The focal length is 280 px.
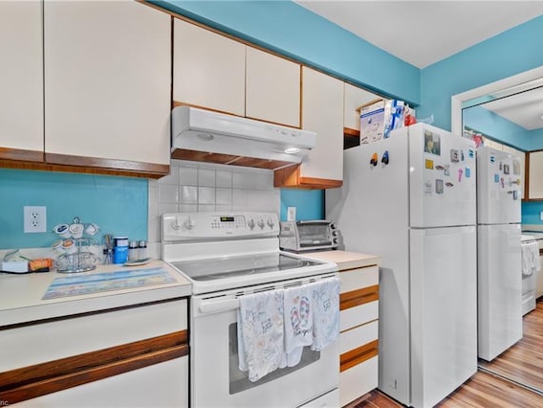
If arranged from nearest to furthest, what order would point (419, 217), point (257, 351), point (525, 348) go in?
point (257, 351) → point (419, 217) → point (525, 348)

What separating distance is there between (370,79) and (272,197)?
130 cm

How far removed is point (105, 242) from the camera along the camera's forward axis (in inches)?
58.4

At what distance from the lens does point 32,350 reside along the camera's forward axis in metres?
0.86

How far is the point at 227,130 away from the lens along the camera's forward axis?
133 centimetres

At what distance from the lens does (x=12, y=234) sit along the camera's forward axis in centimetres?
130

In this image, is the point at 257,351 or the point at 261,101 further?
the point at 261,101

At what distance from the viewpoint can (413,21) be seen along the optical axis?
2026 millimetres

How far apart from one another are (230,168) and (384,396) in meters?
1.80

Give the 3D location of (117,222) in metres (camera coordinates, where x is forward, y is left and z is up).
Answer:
(1.53, 0.83, -0.10)

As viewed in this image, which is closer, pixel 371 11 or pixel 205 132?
pixel 205 132

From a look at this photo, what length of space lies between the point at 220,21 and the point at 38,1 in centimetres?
82

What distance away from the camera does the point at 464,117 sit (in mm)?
2391

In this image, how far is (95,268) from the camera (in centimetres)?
136

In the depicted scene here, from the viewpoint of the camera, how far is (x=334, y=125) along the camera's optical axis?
1.99m

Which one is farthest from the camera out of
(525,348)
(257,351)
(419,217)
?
(525,348)

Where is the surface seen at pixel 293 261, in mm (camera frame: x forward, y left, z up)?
(1633, -129, -340)

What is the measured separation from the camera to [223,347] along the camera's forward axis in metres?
1.15

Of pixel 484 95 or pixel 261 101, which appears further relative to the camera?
pixel 484 95

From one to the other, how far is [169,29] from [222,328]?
144cm

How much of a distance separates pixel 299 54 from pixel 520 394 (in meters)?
2.70

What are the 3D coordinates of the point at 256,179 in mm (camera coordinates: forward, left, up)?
(1990, 102, 175)

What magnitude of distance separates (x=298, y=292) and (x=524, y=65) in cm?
230
